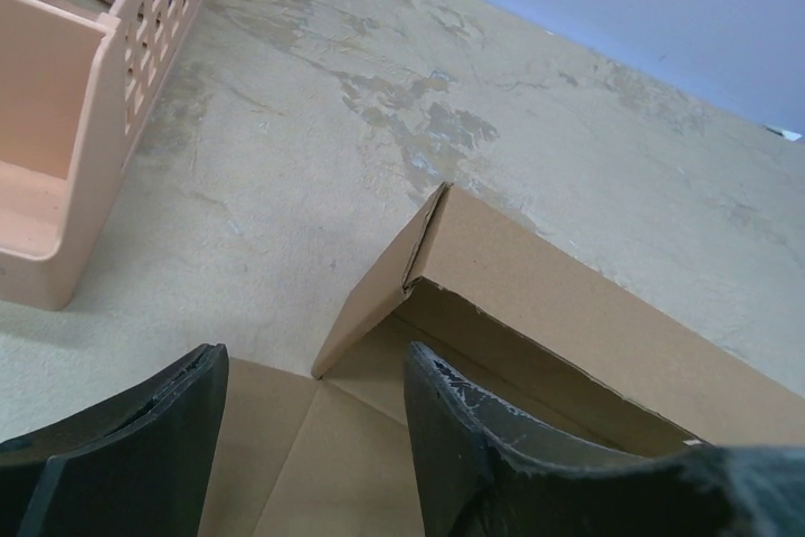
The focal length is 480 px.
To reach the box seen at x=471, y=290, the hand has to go right.
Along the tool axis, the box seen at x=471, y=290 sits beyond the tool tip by 1.4cm.
